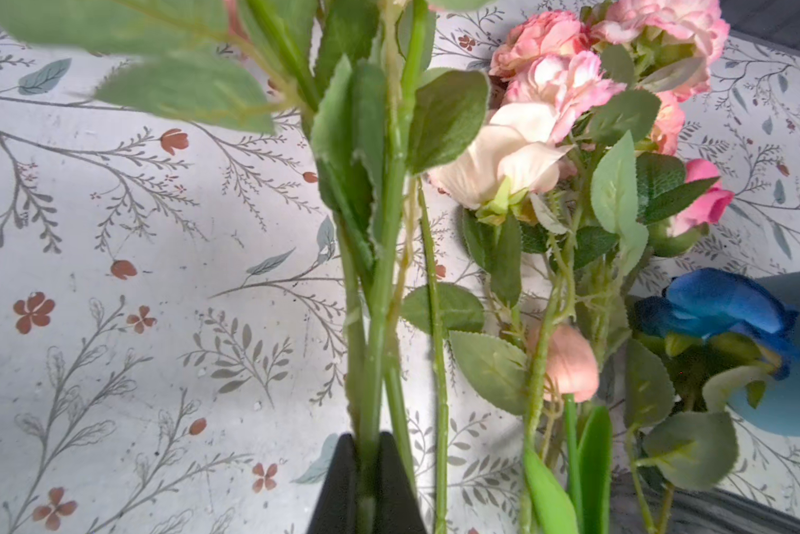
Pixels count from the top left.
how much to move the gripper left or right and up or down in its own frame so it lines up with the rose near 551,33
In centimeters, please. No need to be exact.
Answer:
right by 13, up by 10
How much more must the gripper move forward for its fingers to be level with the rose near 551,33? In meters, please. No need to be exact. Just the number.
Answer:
0.21
